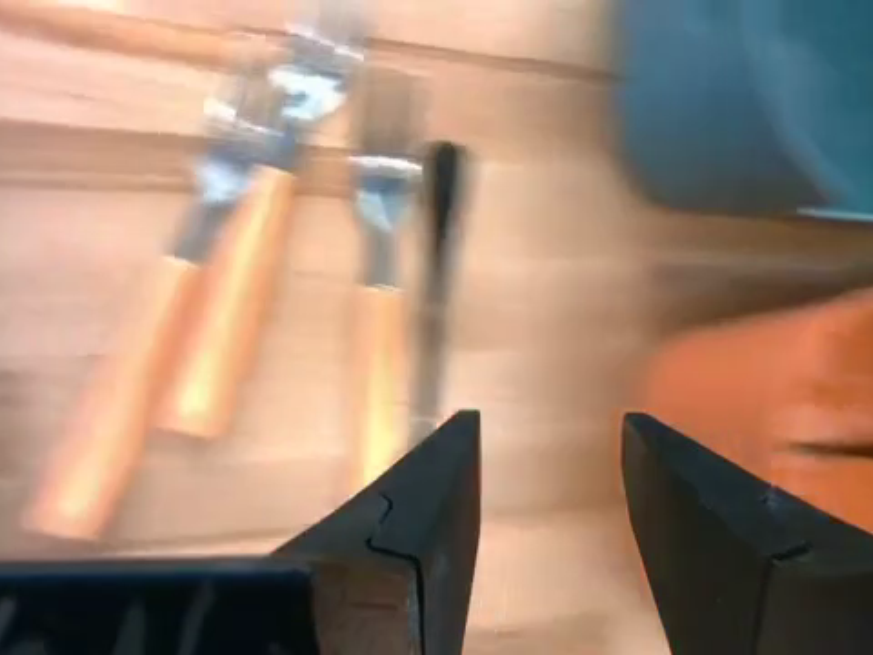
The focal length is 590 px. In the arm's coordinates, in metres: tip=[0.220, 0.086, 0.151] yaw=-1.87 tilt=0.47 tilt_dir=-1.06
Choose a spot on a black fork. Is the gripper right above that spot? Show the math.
Black fork: at (441, 237)
Spot straight below the gripper: (406, 372)
Offset right in the image ≈ 0.015 m
Offset up in the image ≈ 0.059 m
Image right, in the arm's axes = (cos(yaw), sin(yaw)) = (cos(-1.87), sin(-1.87)) = (-0.295, -0.956)
Image up, in the arm's axes = (-sin(yaw), cos(yaw)) = (0.956, -0.295)
Move = offset right * image right + offset up * image up = 0.015 * (-0.295, -0.956) + 0.059 * (0.956, -0.295) = (0.052, -0.032) m
Target = tip + move = (0.220, 0.086) + (0.052, -0.032) = (0.272, 0.054) m
Distance to move = sqrt(0.052^2 + (-0.032)^2) = 0.061 m
Lined up (within 0.02 m)? 0.061 >= 0.02, so no
